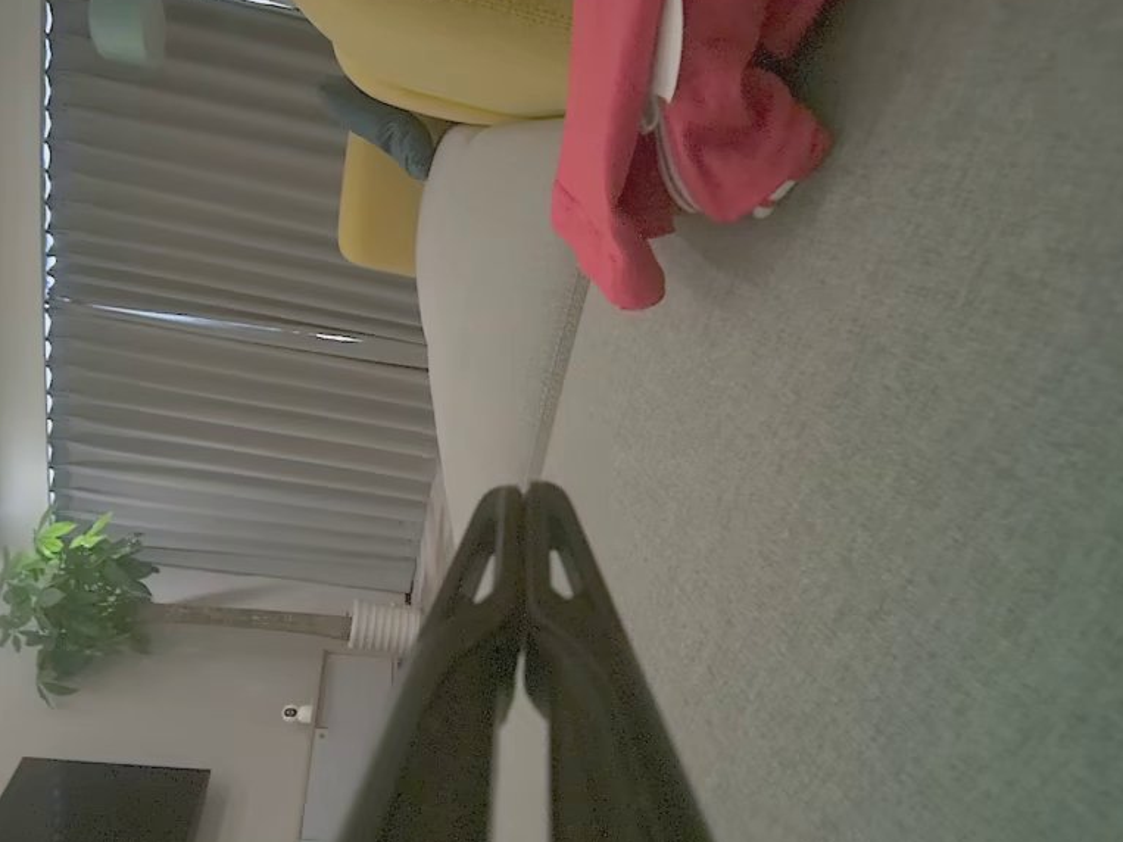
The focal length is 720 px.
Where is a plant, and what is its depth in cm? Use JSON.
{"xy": [75, 595], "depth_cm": 332.2}
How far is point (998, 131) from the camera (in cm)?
14.5
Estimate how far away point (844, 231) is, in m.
0.18
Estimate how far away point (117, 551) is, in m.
3.43
